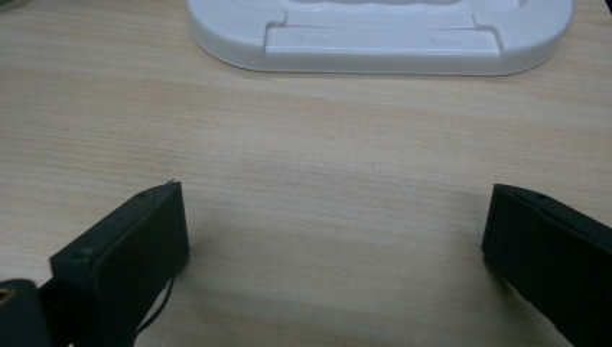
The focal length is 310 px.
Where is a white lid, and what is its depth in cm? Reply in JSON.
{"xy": [364, 36], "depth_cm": 12.8}
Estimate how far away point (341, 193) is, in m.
0.11
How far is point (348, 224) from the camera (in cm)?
10.1
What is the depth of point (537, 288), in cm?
7.0
